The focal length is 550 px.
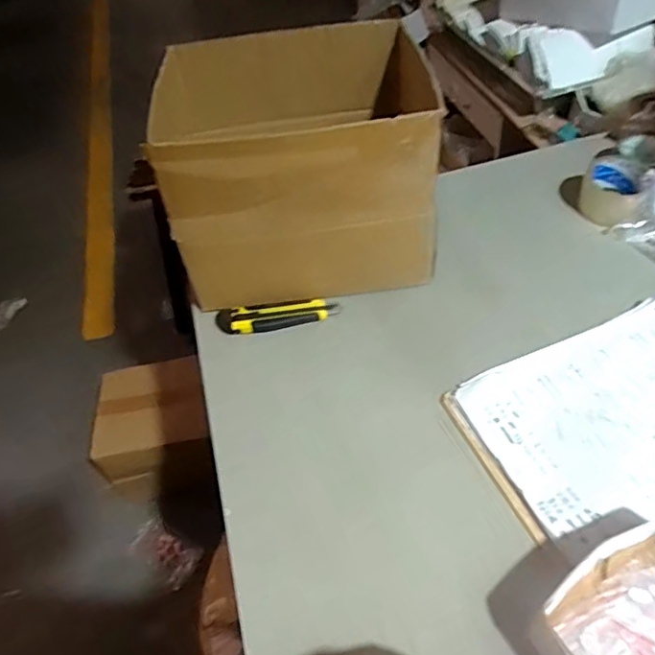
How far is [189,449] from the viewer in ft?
4.645

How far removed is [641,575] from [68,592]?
1.430m

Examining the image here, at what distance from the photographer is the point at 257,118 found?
78.3cm

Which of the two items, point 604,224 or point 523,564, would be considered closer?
point 523,564

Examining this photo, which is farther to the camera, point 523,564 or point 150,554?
point 150,554

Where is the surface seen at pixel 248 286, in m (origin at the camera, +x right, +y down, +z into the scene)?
(-0.099, -0.053, 0.698)

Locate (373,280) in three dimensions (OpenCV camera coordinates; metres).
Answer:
(0.058, -0.060, 0.684)

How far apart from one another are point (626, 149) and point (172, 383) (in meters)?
1.114

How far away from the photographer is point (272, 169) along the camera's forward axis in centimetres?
56.5

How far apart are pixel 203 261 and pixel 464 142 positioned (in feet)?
2.772

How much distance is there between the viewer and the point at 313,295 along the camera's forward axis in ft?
2.298

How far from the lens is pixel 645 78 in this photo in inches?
34.87

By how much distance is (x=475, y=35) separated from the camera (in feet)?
3.579

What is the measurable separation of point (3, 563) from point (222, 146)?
157.4 centimetres

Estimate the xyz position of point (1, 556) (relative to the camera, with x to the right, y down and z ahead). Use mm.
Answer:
(-939, 657, 1641)

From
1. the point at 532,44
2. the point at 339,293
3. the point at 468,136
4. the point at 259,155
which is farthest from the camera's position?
the point at 468,136

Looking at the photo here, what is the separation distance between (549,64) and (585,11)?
10.4 centimetres

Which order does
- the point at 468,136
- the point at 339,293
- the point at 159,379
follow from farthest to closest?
the point at 159,379, the point at 468,136, the point at 339,293

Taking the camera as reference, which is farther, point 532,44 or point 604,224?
point 532,44

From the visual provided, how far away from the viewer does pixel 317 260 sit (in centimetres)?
66.3

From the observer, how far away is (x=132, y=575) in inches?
54.81

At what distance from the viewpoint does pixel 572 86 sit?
3.116 ft

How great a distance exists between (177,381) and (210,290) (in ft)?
2.472
